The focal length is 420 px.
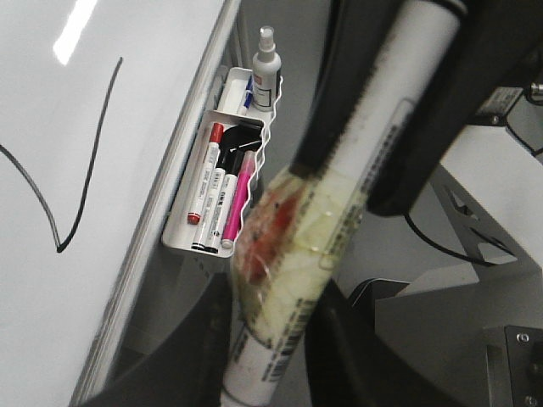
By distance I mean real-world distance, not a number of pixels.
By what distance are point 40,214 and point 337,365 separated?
261mm

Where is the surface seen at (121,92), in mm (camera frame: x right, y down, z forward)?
(-120, -75, 337)

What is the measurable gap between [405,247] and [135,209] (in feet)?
3.413

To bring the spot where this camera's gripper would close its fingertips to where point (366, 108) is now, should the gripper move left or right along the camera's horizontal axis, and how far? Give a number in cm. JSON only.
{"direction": "right", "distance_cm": 2.0}

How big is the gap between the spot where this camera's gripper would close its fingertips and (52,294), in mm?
214

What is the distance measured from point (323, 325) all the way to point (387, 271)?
1.173 metres

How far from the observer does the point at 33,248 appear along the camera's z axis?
0.886 feet

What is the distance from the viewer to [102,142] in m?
0.317

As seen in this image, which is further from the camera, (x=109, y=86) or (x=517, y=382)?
(x=517, y=382)

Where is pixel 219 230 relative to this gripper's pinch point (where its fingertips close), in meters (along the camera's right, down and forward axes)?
(-0.062, 0.018, 0.378)

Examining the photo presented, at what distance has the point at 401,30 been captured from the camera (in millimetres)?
84

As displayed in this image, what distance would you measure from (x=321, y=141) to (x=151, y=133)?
28.4 cm

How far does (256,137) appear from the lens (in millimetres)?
560

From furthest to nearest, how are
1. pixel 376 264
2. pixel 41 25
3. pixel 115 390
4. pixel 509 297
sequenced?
pixel 376 264
pixel 509 297
pixel 41 25
pixel 115 390

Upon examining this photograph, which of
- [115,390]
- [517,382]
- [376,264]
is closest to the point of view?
[115,390]

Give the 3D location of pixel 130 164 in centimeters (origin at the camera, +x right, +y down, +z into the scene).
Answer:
(-11.1, -1.7, 32.9)

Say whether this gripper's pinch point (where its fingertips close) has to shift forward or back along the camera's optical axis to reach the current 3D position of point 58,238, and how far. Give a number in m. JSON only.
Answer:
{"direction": "forward", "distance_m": 0.166}

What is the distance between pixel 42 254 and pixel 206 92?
0.204 meters

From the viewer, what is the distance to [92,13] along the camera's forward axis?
332 millimetres

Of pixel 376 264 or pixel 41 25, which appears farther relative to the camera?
pixel 376 264

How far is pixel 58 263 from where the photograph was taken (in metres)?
0.279

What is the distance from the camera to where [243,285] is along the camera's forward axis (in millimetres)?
102

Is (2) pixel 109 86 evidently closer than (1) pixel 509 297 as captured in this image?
Yes

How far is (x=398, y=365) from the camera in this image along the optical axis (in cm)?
7.4

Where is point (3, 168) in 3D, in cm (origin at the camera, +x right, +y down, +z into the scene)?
(-16.9, -1.2, 26.6)

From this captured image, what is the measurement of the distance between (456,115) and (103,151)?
0.930ft

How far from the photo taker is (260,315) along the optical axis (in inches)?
3.80
